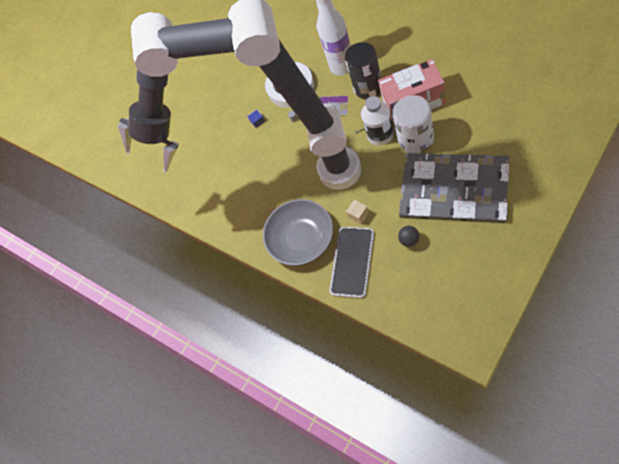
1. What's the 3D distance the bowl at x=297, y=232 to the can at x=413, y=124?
The distance is about 1.0 feet.
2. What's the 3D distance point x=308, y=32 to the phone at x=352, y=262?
The distance is about 2.0 feet.
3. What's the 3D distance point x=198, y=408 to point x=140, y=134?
The distance is about 3.8 feet.
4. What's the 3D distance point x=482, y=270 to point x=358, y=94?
The distance is about 1.6 feet.
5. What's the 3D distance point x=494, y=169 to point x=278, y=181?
The distance is about 1.5 feet.
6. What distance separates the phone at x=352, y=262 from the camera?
Approximately 4.5 feet.
